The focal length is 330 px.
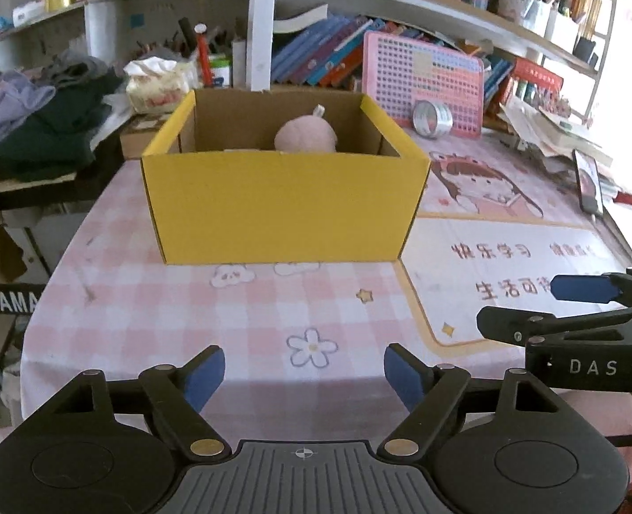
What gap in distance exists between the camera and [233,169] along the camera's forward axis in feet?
0.81

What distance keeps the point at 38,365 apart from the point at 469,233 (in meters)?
0.51

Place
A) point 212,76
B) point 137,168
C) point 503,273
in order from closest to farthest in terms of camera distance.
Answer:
point 503,273 < point 137,168 < point 212,76

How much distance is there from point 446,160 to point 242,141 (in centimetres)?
37.9

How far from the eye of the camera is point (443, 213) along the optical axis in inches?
16.99

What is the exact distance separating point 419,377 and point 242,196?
20.8 centimetres

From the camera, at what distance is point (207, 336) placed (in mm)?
253

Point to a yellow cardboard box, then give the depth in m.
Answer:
(278,204), 0.275 m

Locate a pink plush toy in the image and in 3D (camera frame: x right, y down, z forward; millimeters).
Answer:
(305, 137), at (-13, -146, 388)

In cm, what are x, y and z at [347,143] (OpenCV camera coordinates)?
(4.6, -16.4, 46.0)

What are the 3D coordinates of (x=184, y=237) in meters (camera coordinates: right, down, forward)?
(-0.119, -0.018, 0.284)

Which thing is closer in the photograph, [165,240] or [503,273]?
[165,240]

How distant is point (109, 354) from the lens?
0.737 ft

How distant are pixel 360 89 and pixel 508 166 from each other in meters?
0.37

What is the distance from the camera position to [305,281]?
0.31 m

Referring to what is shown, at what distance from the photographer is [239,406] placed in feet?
0.79

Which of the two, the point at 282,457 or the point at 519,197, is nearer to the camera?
the point at 282,457

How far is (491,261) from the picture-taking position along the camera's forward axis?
14.58 inches

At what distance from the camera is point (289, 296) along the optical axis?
295 mm
